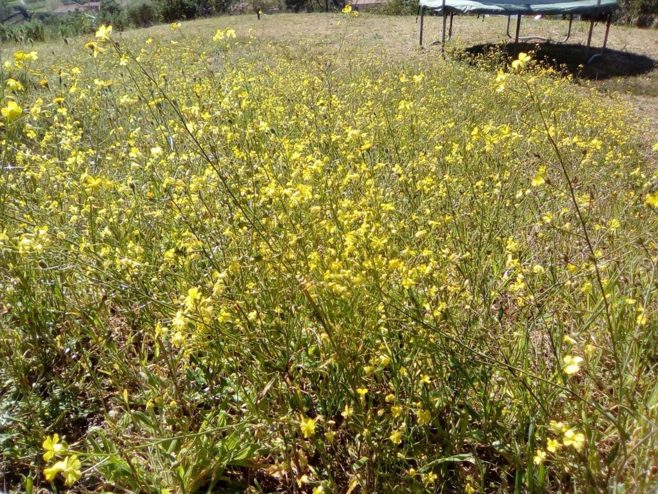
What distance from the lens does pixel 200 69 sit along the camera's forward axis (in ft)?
20.8

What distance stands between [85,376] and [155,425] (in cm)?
47

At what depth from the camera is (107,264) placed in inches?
62.1

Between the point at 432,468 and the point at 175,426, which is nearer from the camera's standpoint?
the point at 432,468

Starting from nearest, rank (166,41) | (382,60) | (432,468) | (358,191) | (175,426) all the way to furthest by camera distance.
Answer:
1. (432,468)
2. (175,426)
3. (358,191)
4. (382,60)
5. (166,41)

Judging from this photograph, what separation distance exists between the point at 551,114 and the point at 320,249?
4359mm

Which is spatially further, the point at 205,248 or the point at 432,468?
the point at 205,248

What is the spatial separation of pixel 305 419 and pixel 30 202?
186 centimetres

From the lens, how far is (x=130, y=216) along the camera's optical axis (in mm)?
2609

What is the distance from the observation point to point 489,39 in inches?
547

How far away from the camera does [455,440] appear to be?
146 cm

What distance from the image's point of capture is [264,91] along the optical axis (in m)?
5.19

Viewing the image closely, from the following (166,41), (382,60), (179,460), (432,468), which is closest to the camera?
(179,460)

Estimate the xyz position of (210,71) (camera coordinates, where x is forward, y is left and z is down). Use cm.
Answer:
(281, 70, -104)

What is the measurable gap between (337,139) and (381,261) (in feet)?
4.72

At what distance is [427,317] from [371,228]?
38cm

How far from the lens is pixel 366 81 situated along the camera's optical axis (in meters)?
5.27

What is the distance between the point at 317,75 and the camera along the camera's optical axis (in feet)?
20.6

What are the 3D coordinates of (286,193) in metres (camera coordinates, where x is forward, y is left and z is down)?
(1.66, 0.15, -0.19)

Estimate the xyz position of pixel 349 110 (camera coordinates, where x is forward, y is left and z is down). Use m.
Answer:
(4.41, -0.20, -1.28)

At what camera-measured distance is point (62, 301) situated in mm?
2078

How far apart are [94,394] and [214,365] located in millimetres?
495
